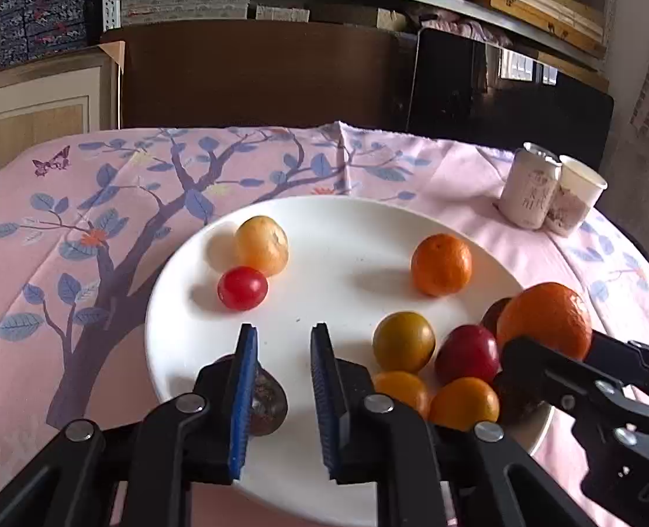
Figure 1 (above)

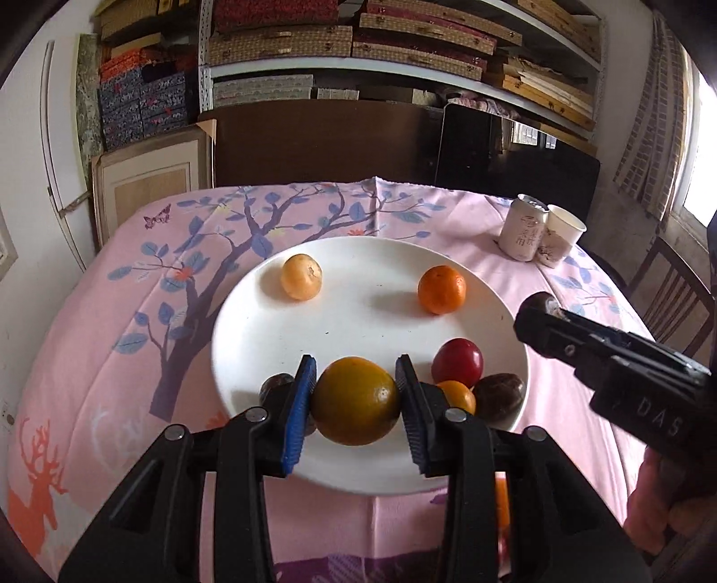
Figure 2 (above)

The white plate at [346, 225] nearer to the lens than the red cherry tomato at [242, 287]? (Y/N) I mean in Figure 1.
N

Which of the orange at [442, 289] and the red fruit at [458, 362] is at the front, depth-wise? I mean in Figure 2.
the red fruit

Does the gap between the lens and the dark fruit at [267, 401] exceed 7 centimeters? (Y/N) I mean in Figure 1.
Y

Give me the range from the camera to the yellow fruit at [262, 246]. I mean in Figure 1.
around 23.5 centimeters

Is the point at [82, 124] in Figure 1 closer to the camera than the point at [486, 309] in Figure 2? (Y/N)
N

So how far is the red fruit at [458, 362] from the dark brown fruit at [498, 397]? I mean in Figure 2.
around 3.8 centimeters

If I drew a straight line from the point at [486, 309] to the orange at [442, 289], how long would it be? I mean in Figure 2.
around 5.4 centimeters

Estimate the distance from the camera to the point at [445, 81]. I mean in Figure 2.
around 80.5 centimeters

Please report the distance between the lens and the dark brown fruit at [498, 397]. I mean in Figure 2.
around 15.7 centimeters

